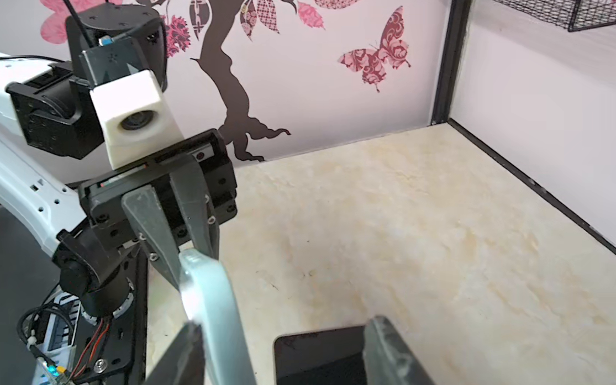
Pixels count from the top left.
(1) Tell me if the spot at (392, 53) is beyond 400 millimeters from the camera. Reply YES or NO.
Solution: YES
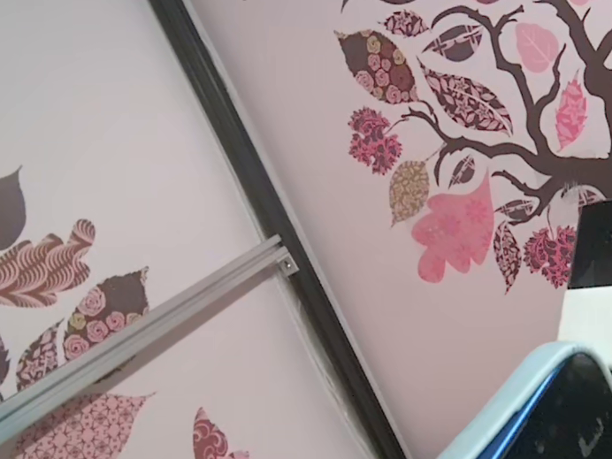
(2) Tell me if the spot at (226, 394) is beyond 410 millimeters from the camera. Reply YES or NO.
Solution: YES
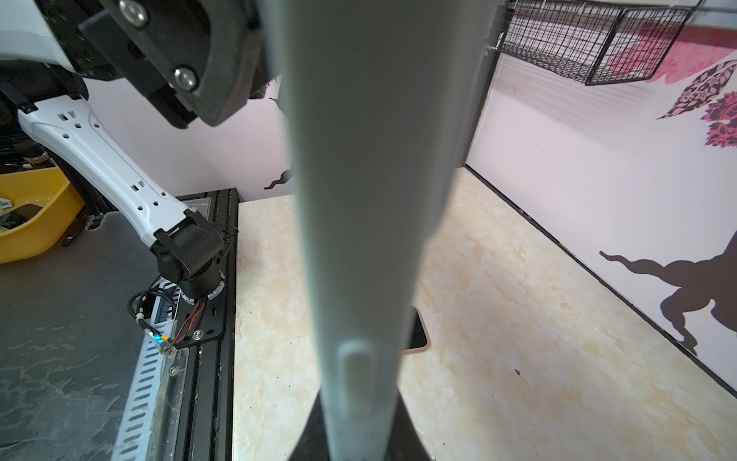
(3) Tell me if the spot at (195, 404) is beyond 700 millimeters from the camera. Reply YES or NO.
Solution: NO
